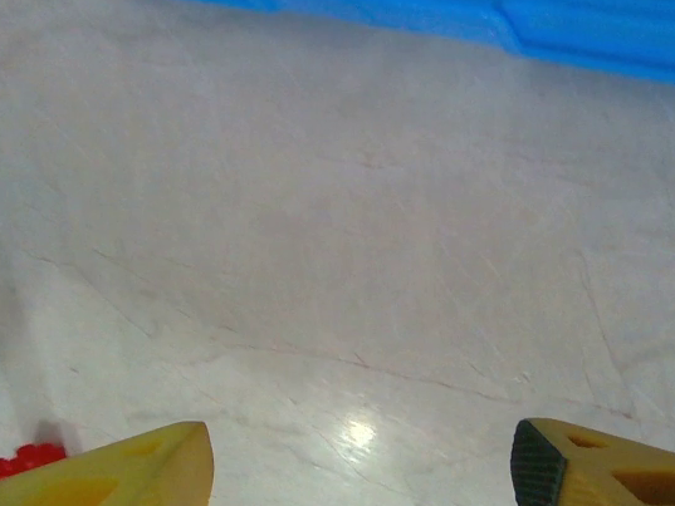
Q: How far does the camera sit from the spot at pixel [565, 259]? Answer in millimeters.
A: 165 millimeters.
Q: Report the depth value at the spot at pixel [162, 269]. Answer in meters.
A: 0.239 meters.
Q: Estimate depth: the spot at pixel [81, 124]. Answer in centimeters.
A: 25.0 centimeters.
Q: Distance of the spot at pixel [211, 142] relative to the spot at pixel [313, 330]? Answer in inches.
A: 3.7 inches.
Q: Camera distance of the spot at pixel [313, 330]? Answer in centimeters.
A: 20.9 centimeters.
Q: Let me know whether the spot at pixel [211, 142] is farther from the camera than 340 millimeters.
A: No.
